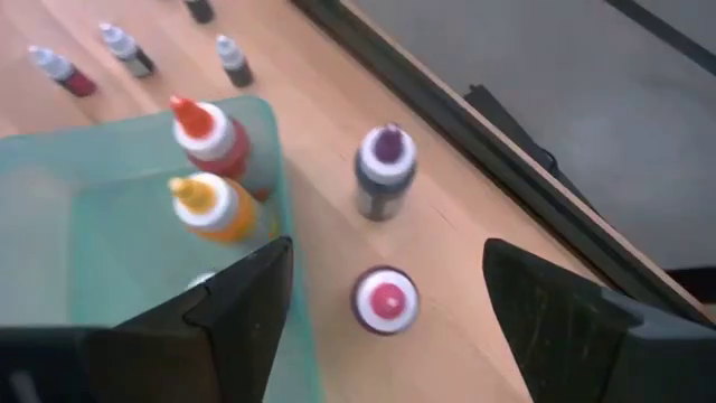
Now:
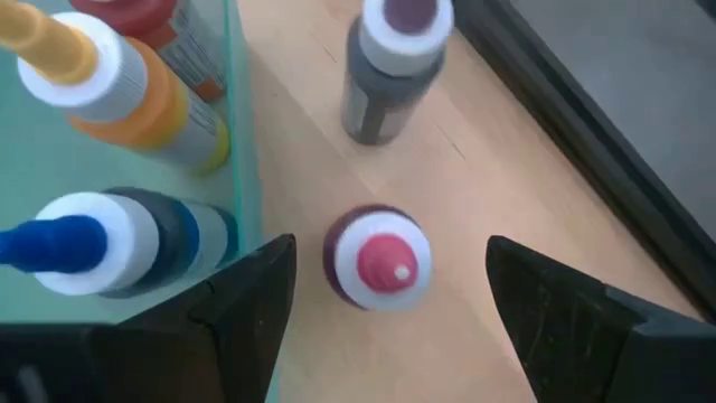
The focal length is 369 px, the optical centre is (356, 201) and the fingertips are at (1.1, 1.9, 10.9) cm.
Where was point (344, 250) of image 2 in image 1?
[365, 296]
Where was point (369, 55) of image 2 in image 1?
[367, 174]
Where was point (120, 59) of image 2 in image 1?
[226, 195]
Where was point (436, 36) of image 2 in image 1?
[406, 162]
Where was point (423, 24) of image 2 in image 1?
[396, 157]
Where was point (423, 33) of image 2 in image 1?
[397, 161]
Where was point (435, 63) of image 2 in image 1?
[409, 174]
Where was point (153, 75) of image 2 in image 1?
[240, 198]
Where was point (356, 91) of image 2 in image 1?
[363, 192]
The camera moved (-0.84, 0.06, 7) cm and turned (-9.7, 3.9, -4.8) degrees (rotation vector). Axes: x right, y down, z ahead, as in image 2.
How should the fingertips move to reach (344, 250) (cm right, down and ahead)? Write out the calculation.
Match in image 1: (365, 296)
Lens distortion: small
With the camera's turn undone = (365, 296) rotated by (9.7, -3.9, 4.8) degrees = (335, 231)
Disparity in y = 231 - 250 = -19 px
Pixels from centre = 231 - 201 = 30 px
Depth = (focal length × move down - pixels from centre × move ahead) / disparity = (369 × 0.06 - 30 × 7) / (-19) = (22.14 - 210) / (-19) = -187.86 / (-19) = 9.9 cm
Right of the camera = (x - centre x) × depth / focal length = (344 - 356) × 9.9 / 369 = -0.3 cm
Down from the camera = (y - centre y) × depth / focal length = (250 - 201) × 9.9 / 369 = 1.3 cm
From the fingertips = (right, down, depth) - fingertips = (-0.3, 1.3, 9.9) - (1.1, 1.9, 10.9) = (-1.4, -0.6, -1.0) cm
Is that point where the fingertips would close? yes
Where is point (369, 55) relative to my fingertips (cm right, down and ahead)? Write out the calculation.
Match in image 1: (367, 174)
Lens distortion: small
With the camera's turn undone = (367, 174) rotated by (9.7, -3.9, 4.8) degrees = (347, 110)
Disparity in y = 110 - 55 = 55 px
Pixels from centre = 110 - 201 = -91 px
Depth = (focal length × move down - pixels from centre × move ahead) / disparity = (369 × 0.06 - (-91) × 7) / 55 = (22.14 - (-637)) / 55 = 659.14 / 55 = 12.0 cm
Right of the camera = (x - centre x) × depth / focal length = (369 - 356) × 12.0 / 369 = 0.4 cm
Down from the camera = (y - centre y) × depth / focal length = (55 - 201) × 12.0 / 369 = -4.7 cm
From the fingertips = (right, down, depth) - fingertips = (0.4, -4.7, 12.0) - (1.1, 1.9, 10.9) = (-0.7, -6.6, 1.1) cm
Is that point where the fingertips would close? no
